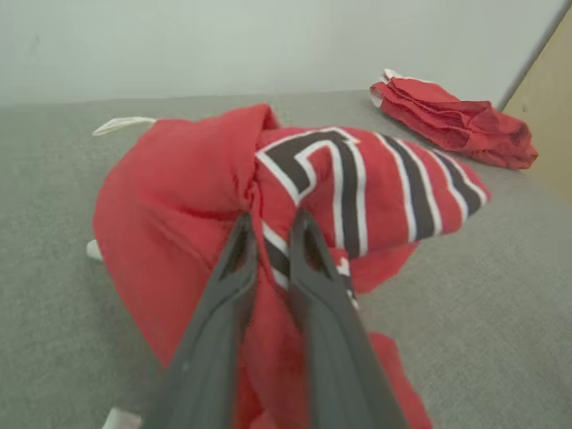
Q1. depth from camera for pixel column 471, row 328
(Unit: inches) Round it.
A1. About 10 in

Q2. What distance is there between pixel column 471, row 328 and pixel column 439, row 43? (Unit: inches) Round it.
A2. About 30 in

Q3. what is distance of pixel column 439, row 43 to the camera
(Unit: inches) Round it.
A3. About 33 in

